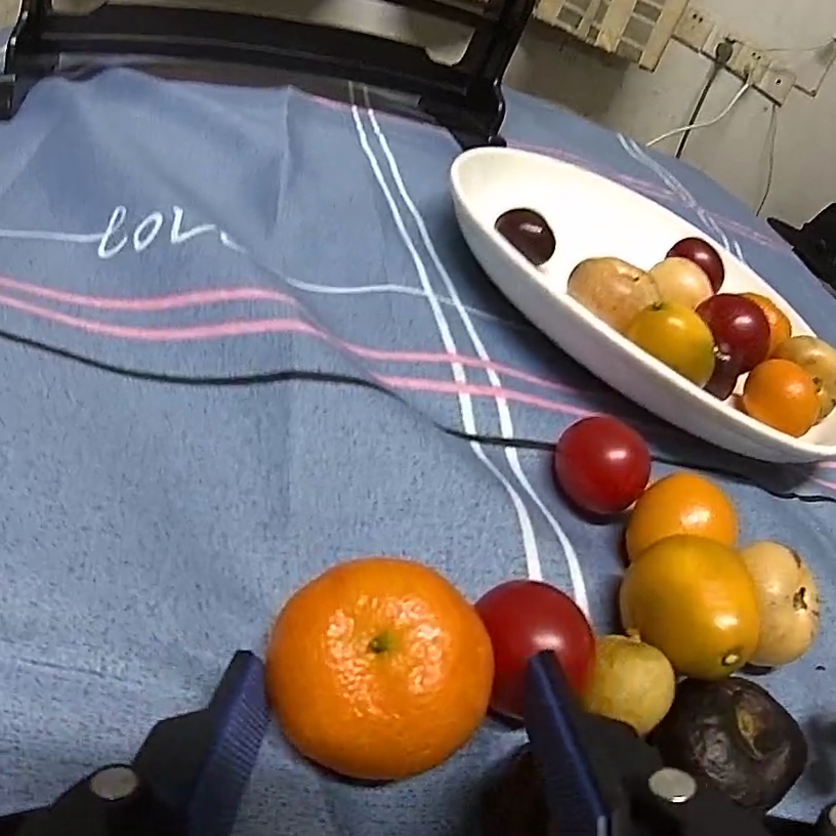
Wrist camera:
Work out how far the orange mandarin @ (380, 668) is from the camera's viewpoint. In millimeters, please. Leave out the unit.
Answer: 108
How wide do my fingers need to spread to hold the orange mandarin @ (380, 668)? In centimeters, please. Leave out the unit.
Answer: 4.4
